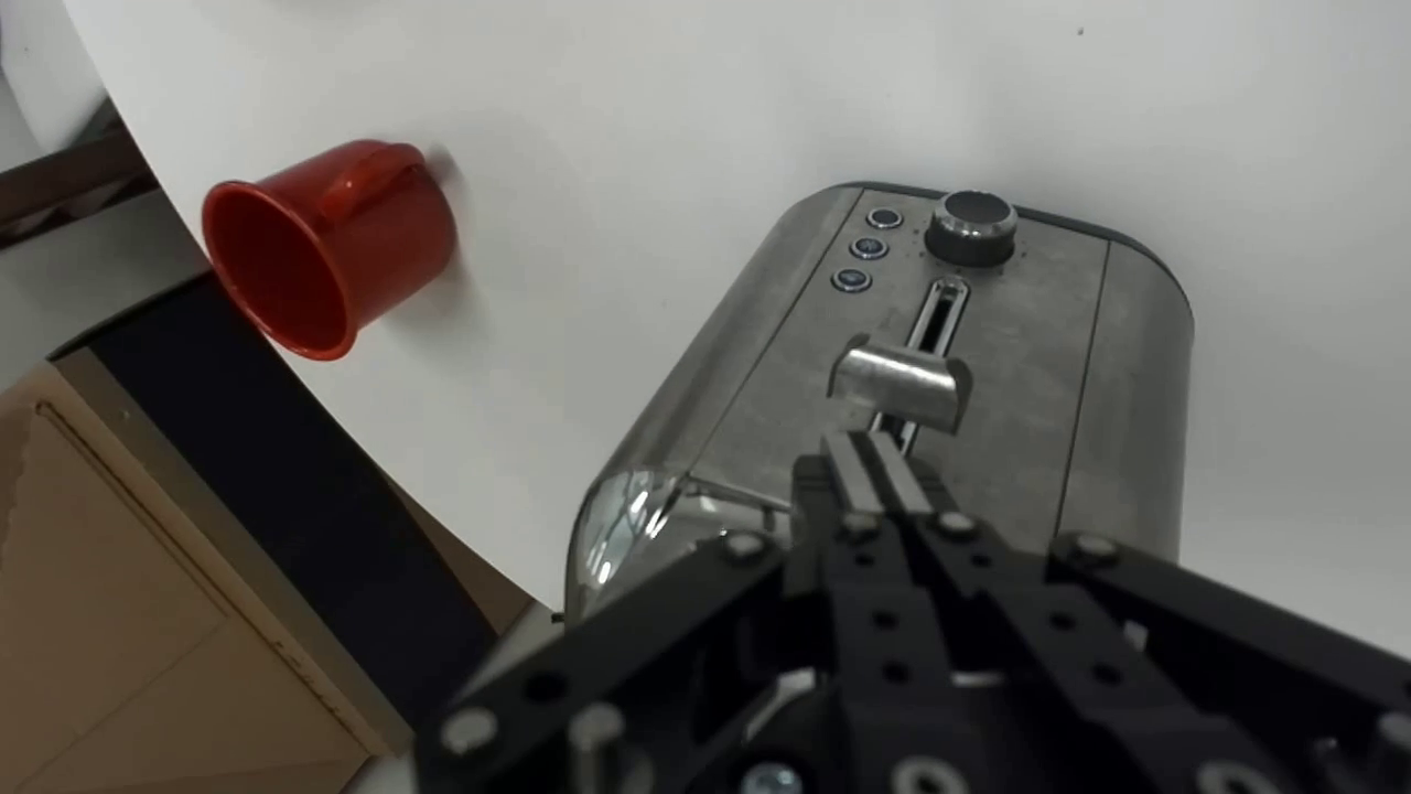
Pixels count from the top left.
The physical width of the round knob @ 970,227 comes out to 0.026 m.
